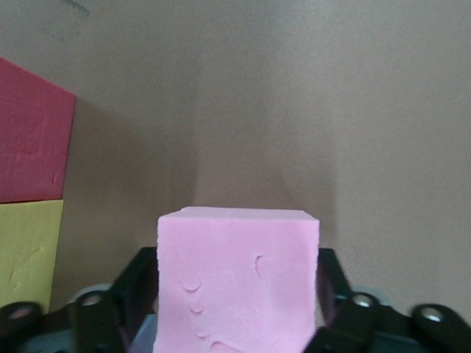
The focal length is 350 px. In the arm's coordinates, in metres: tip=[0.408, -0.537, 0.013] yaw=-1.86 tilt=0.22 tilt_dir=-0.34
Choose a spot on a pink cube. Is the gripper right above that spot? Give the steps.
Pink cube: at (237, 278)
Spot straight below the gripper: (237, 274)
Offset right in the image: about 0.002 m
Offset up in the image: about 0.007 m
Image right, in the arm's axes = (cos(yaw), sin(yaw)) = (cos(-1.86), sin(-1.86)) = (-0.285, -0.958)
Image up, in the arm's axes = (-sin(yaw), cos(yaw)) = (0.958, -0.285)
Move = offset right * image right + offset up * image up = 0.002 * (-0.285, -0.958) + 0.007 * (0.958, -0.285) = (0.006, -0.004) m
Goal = tip + move = (0.408, -0.537) + (0.006, -0.004) = (0.414, -0.541) m
Length of the move = sqrt(0.006^2 + (-0.004)^2) = 0.007 m
Lined up (within 0.02 m)? 0.007 < 0.02, so yes
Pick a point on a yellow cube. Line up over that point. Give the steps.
Yellow cube: at (12, 256)
Spot straight below the gripper: (237, 274)
Offset right in the image: about -0.097 m
Offset up in the image: about 0.013 m
Image right, in the arm's axes = (cos(yaw), sin(yaw)) = (cos(-1.86), sin(-1.86)) = (-0.285, -0.958)
Image up, in the arm's axes = (-sin(yaw), cos(yaw)) = (0.958, -0.285)
Move = offset right * image right + offset up * image up = -0.097 * (-0.285, -0.958) + 0.013 * (0.958, -0.285) = (0.040, 0.089) m
Goal = tip + move = (0.408, -0.537) + (0.040, 0.089) = (0.448, -0.448) m
Length of the move = sqrt(0.040^2 + 0.089^2) = 0.098 m
Lined up to begin with (within 0.02 m)? 0.098 >= 0.02, so no
